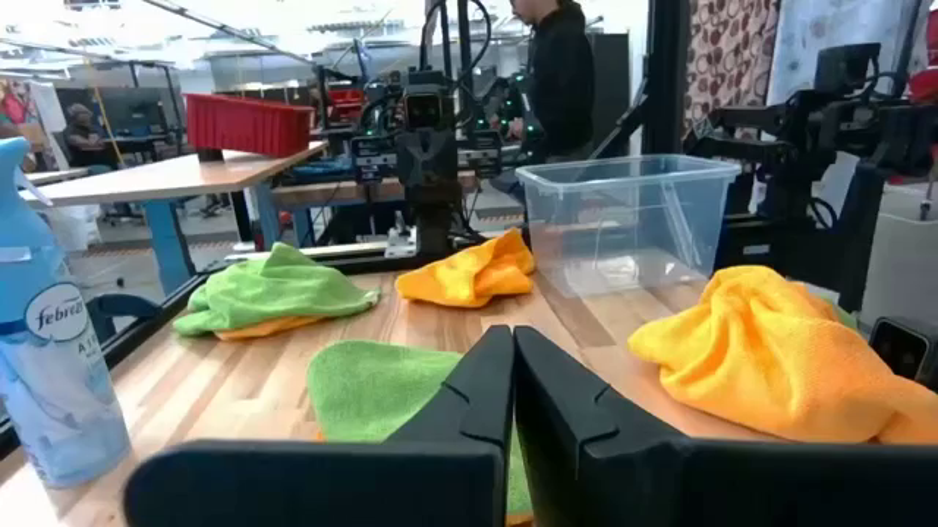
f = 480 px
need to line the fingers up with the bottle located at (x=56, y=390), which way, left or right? Left.
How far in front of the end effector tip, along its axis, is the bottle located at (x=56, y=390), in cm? 18.1 cm.
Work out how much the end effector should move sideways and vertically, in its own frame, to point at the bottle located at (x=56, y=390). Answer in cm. Left 30.1 cm, down 13.7 cm.
